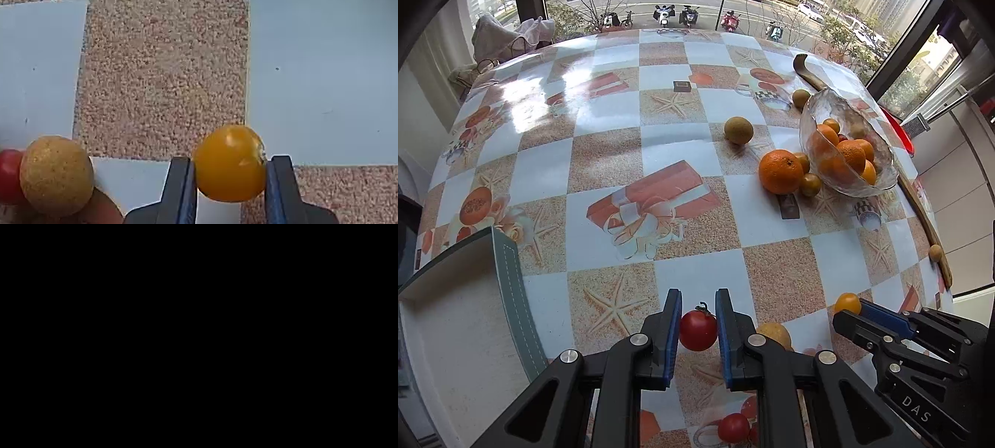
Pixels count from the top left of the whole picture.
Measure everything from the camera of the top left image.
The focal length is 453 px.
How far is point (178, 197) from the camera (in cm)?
9.7
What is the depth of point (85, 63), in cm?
16.9
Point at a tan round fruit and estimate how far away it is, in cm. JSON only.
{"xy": [57, 174], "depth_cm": 13.6}
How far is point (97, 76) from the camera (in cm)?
16.6
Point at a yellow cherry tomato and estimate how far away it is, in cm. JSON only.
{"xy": [230, 164], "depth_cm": 11.9}
